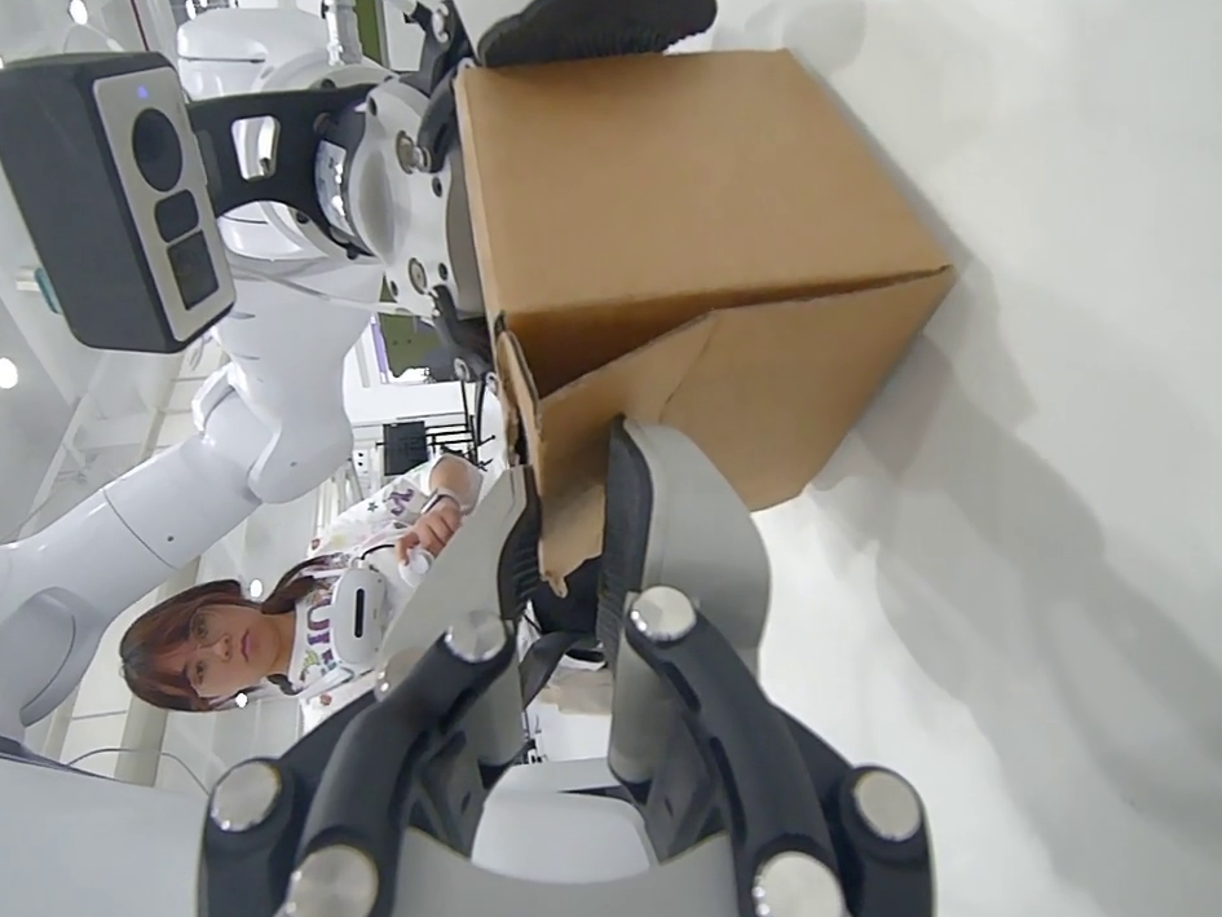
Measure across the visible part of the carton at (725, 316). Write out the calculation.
Actual span ≈ 11.2 cm
Opposite edges: (680, 55), (758, 507)
Span in the image = sqrt((758 - 680)^2 + (507 - 55)^2) = 459 px
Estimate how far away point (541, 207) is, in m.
0.110
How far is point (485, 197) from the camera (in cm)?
11.2
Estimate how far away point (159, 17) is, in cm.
527.2
